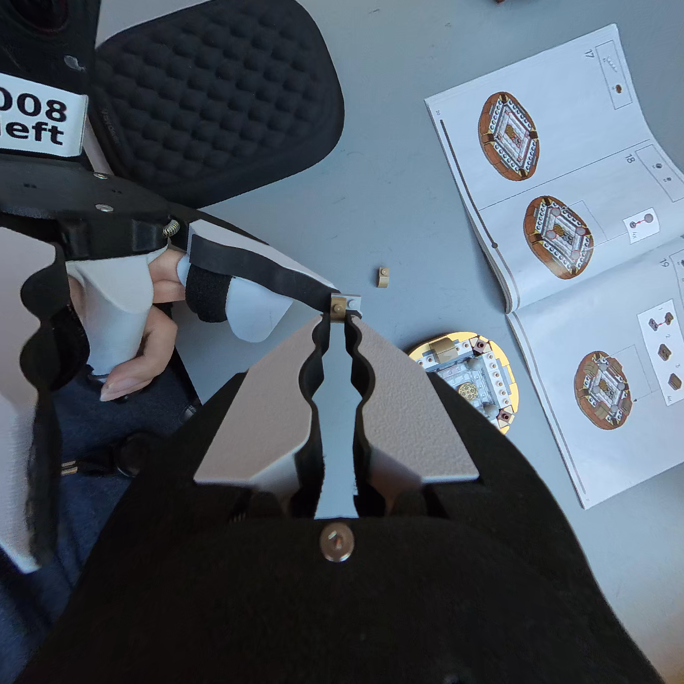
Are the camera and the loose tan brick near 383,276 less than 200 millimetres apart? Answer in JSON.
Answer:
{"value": false}
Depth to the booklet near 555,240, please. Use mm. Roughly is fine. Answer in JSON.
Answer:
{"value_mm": 238}
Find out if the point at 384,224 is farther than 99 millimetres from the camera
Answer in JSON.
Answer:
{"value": true}
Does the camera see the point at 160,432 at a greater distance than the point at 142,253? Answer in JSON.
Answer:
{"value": true}
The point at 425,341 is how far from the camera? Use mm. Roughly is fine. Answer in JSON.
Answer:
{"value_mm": 245}
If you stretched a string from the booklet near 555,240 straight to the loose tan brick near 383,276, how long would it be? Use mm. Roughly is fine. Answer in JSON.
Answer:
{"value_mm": 146}
